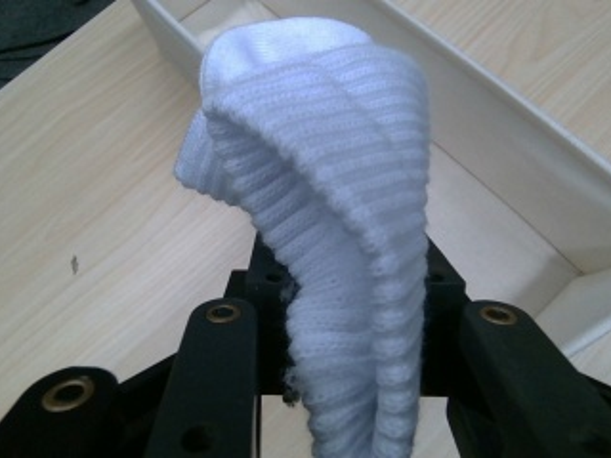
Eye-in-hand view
Depth comparison of the bin located at [554, 191] and the spot at [489, 273]: the farther is the spot at [489, 273].
The range from the camera to the spot at [188, 352] is 6.4 centimeters.
Seen from the camera, the spot at [90, 186] lies at a depth of 35.7 centimeters.
Along the camera's viewing axis, the spot at [577, 98] is 32.8 centimeters out.
Measured from the camera, the spot at [550, 90] is 33.3 centimeters away.
Measured from the camera, the spot at [203, 254] is 32.5 centimeters away.
Along the camera's viewing axis, the spot at [548, 20] is 35.4 centimeters out.
